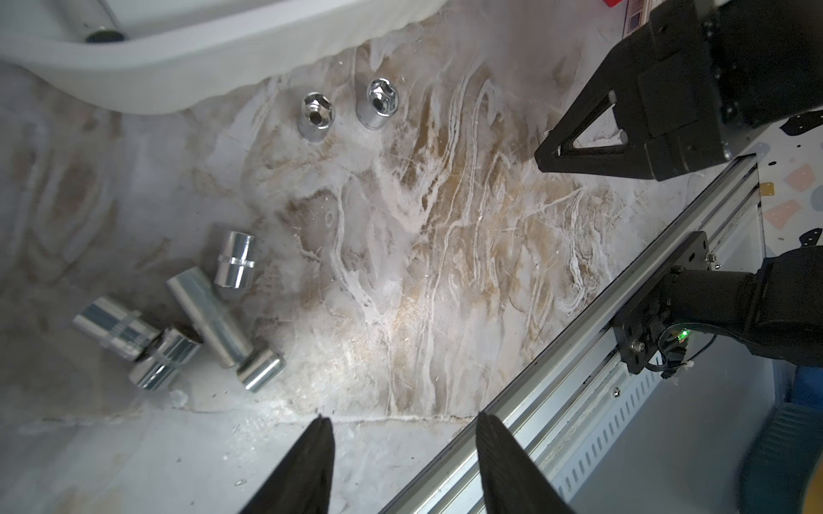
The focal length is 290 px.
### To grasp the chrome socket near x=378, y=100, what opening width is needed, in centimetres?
Approximately 2.6 centimetres

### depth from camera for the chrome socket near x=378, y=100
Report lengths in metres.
Approximately 0.165 metres

